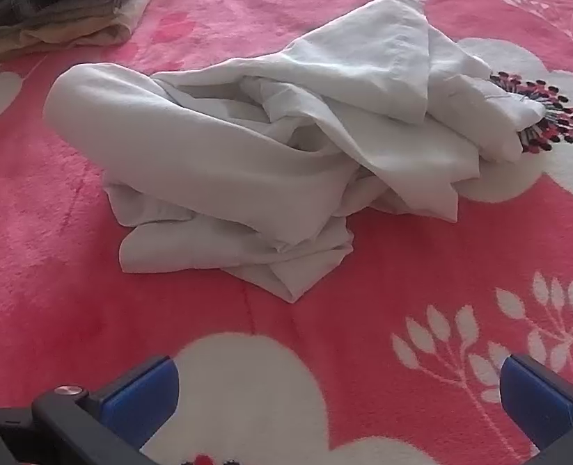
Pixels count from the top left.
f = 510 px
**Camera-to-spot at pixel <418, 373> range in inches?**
9.8 inches

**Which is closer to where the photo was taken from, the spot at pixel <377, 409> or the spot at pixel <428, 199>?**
the spot at pixel <377, 409>

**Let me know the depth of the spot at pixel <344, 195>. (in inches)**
11.8 inches

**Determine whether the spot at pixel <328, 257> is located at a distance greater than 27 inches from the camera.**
nope

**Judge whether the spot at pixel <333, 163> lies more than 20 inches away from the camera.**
nope

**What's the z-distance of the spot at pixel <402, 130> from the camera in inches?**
11.5 inches

